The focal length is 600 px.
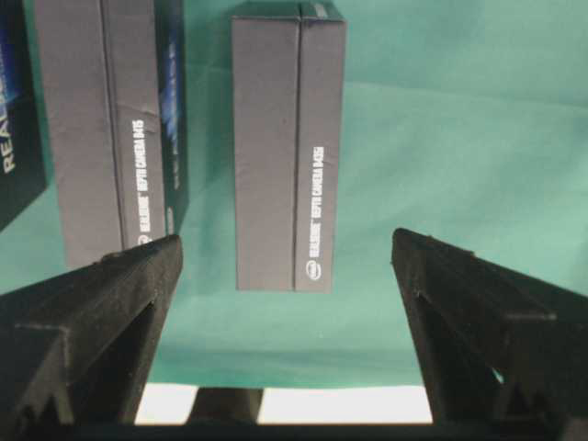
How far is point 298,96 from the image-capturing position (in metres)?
0.285

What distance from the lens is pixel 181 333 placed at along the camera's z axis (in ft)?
1.457

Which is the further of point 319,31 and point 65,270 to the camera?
point 65,270

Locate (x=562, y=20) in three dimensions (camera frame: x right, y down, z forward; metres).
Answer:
(0.161, -0.123, 0.353)

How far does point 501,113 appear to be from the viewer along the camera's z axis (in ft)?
1.236

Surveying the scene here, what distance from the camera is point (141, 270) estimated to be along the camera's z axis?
5.13 inches

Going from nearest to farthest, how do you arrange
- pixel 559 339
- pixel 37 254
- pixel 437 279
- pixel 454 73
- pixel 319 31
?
pixel 559 339
pixel 437 279
pixel 319 31
pixel 454 73
pixel 37 254

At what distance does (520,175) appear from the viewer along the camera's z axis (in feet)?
1.294

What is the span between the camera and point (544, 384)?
8.2 cm

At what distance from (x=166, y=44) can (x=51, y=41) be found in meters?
0.055

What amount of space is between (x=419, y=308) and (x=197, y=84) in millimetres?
268

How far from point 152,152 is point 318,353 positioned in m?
0.225

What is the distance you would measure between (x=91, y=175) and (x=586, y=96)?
0.981 feet

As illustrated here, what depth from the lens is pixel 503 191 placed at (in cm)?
39.9

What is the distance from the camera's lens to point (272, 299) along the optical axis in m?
0.433

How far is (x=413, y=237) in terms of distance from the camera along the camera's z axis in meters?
0.144

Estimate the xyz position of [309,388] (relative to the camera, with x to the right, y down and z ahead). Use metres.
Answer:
(0.015, 0.125, 0.465)

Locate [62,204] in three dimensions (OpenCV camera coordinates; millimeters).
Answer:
(-116, -12, 305)

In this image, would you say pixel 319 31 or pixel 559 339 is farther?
pixel 319 31

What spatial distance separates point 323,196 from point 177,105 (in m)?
0.106

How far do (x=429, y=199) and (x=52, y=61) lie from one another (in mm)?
246

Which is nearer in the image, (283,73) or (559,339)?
(559,339)

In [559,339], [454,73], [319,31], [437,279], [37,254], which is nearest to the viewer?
[559,339]
